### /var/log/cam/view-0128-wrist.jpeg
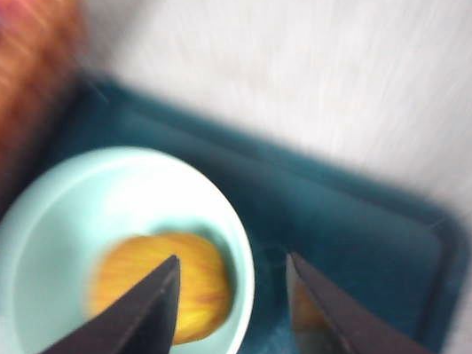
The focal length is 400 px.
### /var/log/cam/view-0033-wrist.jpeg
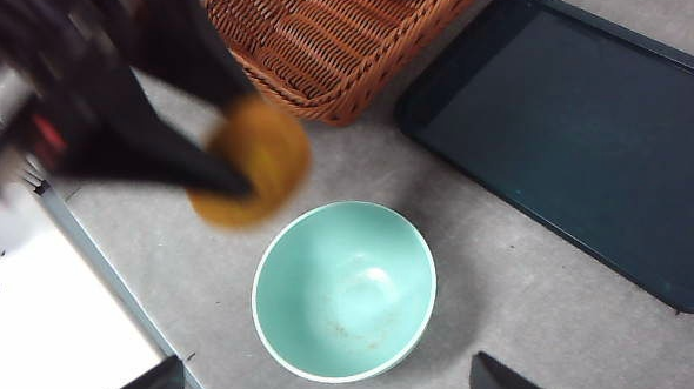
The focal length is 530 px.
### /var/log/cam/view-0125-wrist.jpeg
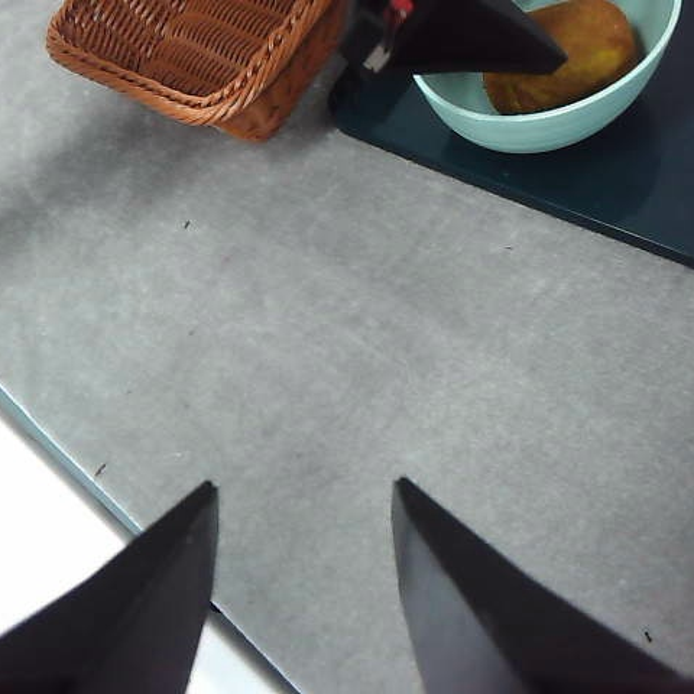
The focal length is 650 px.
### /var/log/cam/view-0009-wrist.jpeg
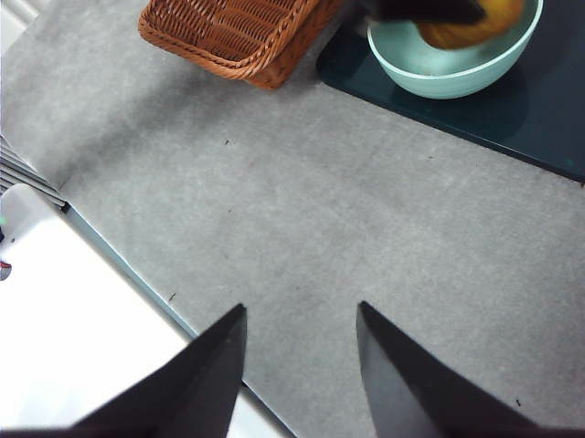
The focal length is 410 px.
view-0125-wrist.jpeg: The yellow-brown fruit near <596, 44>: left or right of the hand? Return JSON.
{"value": "right"}
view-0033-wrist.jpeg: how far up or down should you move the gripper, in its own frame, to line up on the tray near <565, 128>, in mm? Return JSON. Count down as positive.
{"down_mm": -11}
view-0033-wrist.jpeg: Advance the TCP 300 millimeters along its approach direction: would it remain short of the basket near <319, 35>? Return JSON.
{"value": true}
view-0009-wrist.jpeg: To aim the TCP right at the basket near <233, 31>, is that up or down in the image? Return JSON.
{"value": "up"}
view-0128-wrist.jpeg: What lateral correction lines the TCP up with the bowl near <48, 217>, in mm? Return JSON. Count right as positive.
{"right_mm": -90}
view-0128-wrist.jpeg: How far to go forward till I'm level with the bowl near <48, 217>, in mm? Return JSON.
{"value_mm": 71}
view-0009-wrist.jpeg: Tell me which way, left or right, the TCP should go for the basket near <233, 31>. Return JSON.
{"value": "left"}
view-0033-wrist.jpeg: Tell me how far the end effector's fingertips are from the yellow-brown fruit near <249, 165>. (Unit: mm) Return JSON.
{"value_mm": 118}
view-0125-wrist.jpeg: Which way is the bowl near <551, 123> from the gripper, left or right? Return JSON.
{"value": "right"}
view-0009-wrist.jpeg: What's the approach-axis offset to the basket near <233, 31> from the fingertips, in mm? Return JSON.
{"value_mm": 394}
